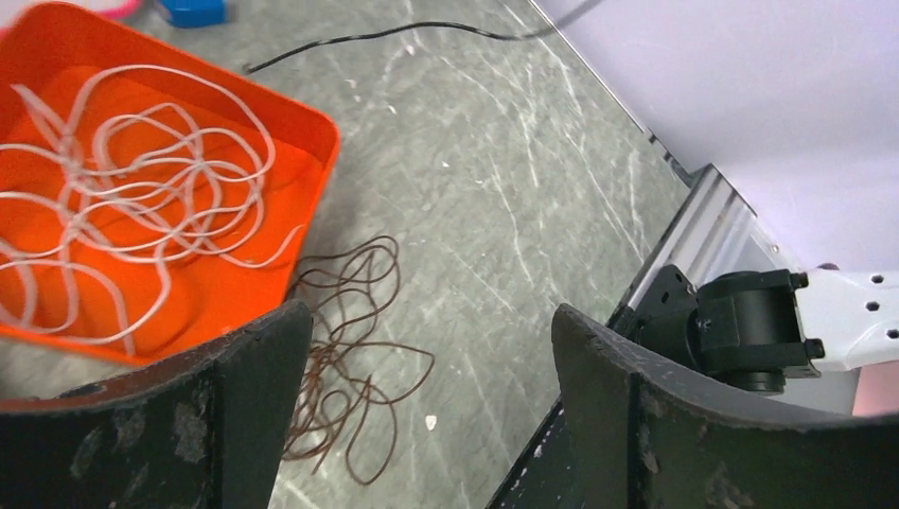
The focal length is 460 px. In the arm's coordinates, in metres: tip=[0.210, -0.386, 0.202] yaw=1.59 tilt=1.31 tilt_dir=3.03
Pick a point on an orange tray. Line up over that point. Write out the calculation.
Orange tray: at (64, 42)
Where the gripper would land: (319, 380)
Offset right in the picture ~ -0.185 m
Offset up in the picture ~ 0.190 m
Picture right, in the arm's axes = (cos(yaw), sin(yaw)) = (cos(1.59), sin(1.59)) = (-0.019, 1.000)
Picture up, in the arm's axes = (-sin(yaw), cos(yaw)) = (-1.000, -0.019)
Move = offset right * picture right + offset up * picture up = -0.185 * (-0.019, 1.000) + 0.190 * (-1.000, -0.019) = (-0.186, -0.189) m
New position = tip + move = (0.210, -0.386) + (-0.186, -0.189) = (0.024, -0.575) m
Length of the move = sqrt((-0.186)**2 + (-0.189)**2) = 0.265 m
Lined up before moving (within 0.02 m)? 0.265 >= 0.02, so no
